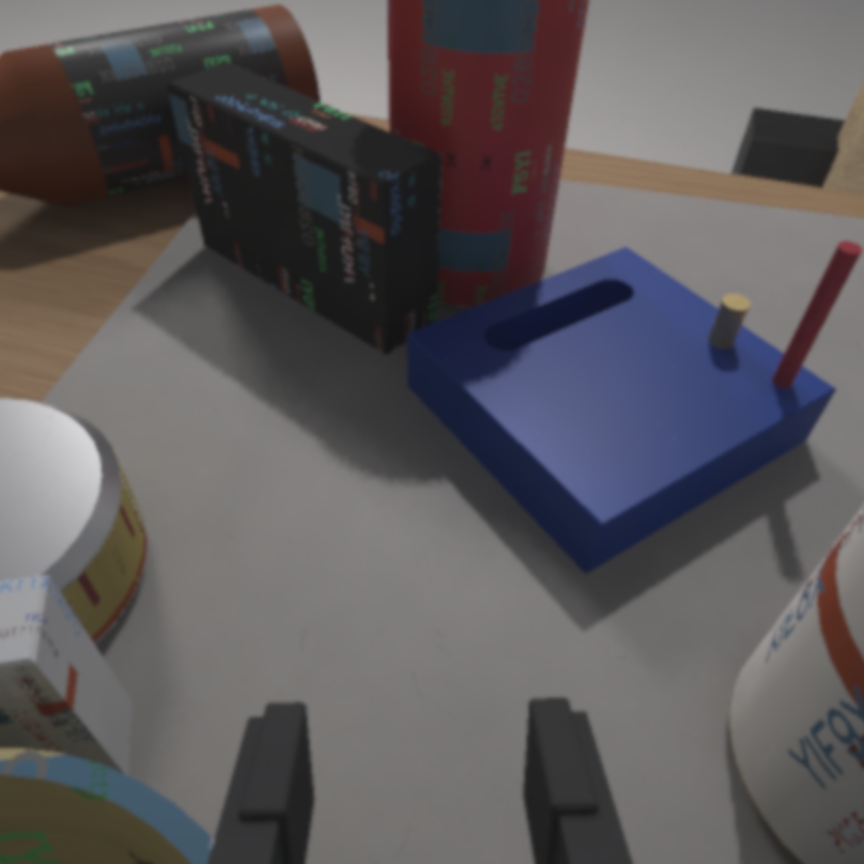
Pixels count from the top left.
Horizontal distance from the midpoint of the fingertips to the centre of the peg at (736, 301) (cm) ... 18.9
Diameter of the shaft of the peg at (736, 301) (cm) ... 0.9
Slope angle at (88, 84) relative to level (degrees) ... 42
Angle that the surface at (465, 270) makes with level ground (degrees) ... 90
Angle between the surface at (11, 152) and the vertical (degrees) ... 9
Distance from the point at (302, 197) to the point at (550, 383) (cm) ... 11.1
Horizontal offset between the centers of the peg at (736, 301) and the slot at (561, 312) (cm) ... 5.5
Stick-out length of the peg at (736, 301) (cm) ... 1.6
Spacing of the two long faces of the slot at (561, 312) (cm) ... 1.5
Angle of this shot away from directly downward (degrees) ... 44
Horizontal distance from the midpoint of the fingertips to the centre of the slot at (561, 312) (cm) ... 18.0
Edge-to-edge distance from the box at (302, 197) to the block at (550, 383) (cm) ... 1.8
